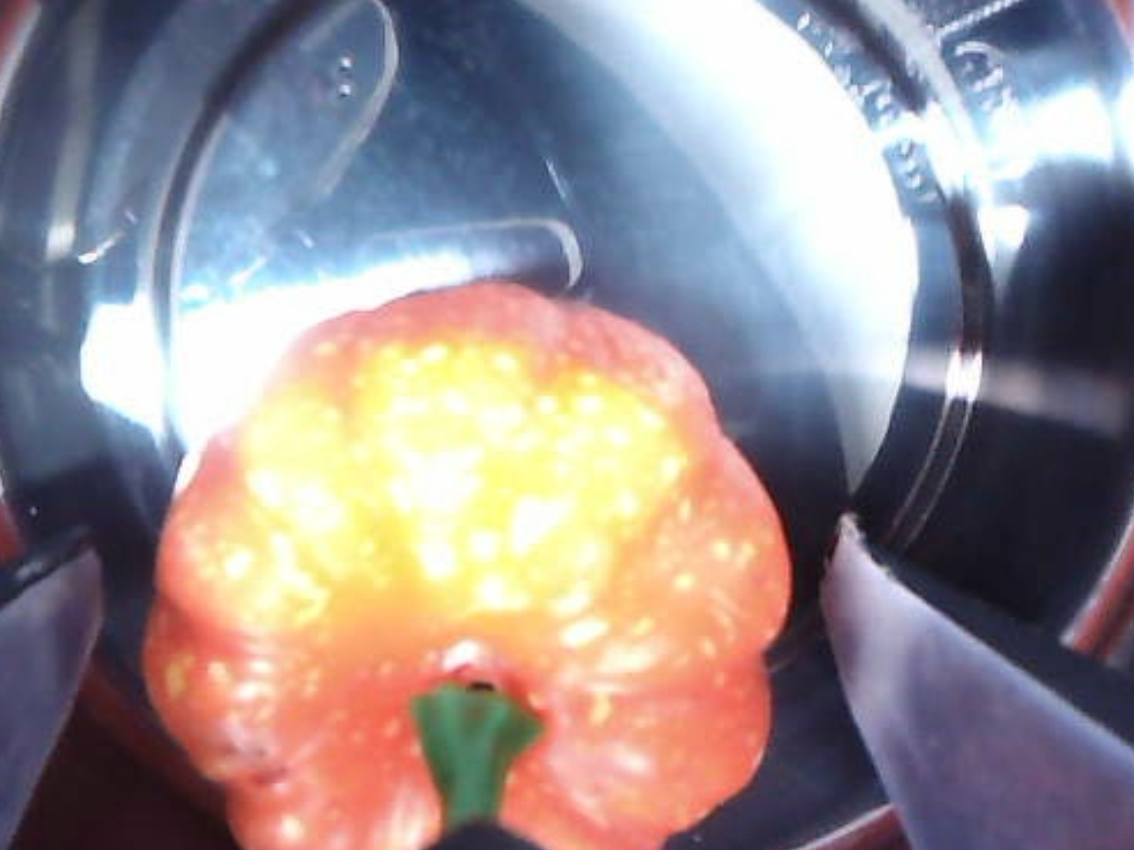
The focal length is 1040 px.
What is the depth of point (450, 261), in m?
0.15
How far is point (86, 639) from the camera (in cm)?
10.9
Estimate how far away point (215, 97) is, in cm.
14.7
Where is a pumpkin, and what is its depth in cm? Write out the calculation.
Location: (471, 600)
Edges: (159, 554), (771, 641)
Size in pixels = √((771 − 159)² + (641 − 554)²) = 618 px
Real size ≈ 6.3 cm
Distance from the camera = focal length × real size ÷ size in pixels = 1040 × 6.3 ÷ 618 = 10.6 cm
